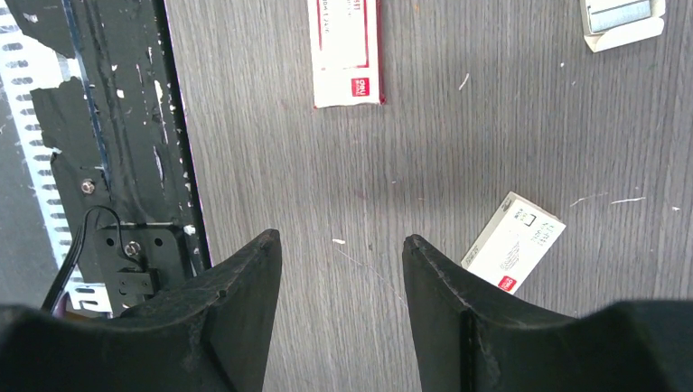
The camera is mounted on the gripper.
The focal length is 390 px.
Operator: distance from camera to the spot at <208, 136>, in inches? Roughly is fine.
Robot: About 10 in from the camera.
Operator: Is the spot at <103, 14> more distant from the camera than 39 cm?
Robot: No
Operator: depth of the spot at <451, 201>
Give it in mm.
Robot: That's 237 mm.
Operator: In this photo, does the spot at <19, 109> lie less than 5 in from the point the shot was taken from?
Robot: No
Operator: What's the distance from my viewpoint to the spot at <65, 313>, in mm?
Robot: Its depth is about 326 mm.
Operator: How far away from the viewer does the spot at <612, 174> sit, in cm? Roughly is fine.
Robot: I'd estimate 22 cm.
